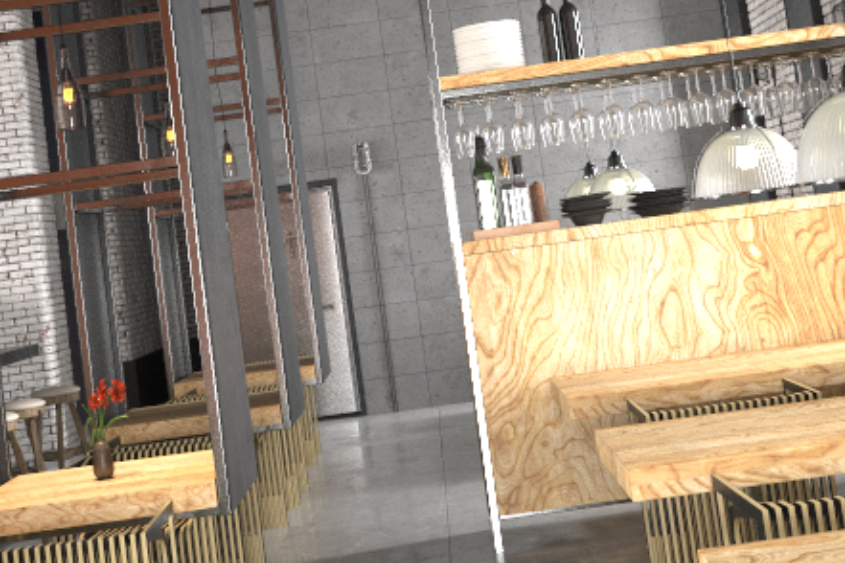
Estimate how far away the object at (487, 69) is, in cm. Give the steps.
Endpoints: (459, 71), (524, 62)
True span ≈ 32.4 cm
Span in the image = √((524 - 459)² + (71 - 62)²) = 66 px
Focal length ≈ 1700 px
Distance = focal length × true span / span in the image = 1700 × 32.4 / 66 = 834.5 cm
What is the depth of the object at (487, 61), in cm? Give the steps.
Endpoints: (458, 64), (524, 58)
True span ≈ 32.8 cm
Span in the image = √((524 - 458)² + (64 - 58)²) = 66 px
Distance = focal length × true span / span in the image = 1700 × 32.8 / 66 = 844.8 cm
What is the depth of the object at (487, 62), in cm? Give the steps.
Endpoints: (457, 65), (524, 58)
True span ≈ 33.0 cm
Span in the image = √((524 - 457)² + (65 - 58)²) = 67 px
Distance = focal length × true span / span in the image = 1700 × 33.0 / 67 = 837.3 cm
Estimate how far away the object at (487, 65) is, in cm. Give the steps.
Endpoints: (458, 66), (524, 58)
True span ≈ 32.4 cm
Span in the image = √((524 - 458)² + (66 - 58)²) = 66 px
Distance = focal length × true span / span in the image = 1700 × 32.4 / 66 = 834.5 cm
